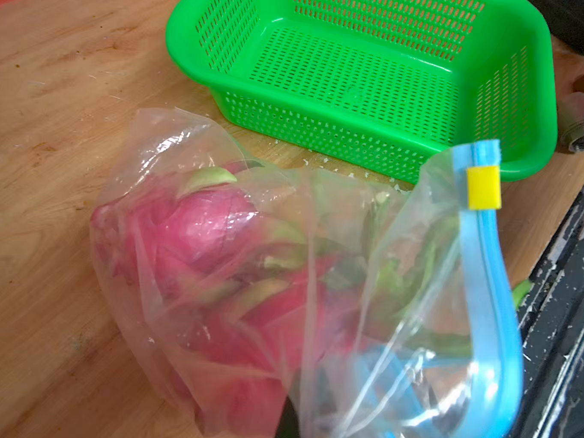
point x=262, y=25 range from camera (meters) = 0.410
farther target (point x=358, y=177, point x=343, y=50) = point x=343, y=50
proximity winner point x=531, y=311 vs point x=309, y=1 = point x=531, y=311
depth of point x=7, y=171 (meters) = 0.318
range to point x=473, y=221 (meters) = 0.096
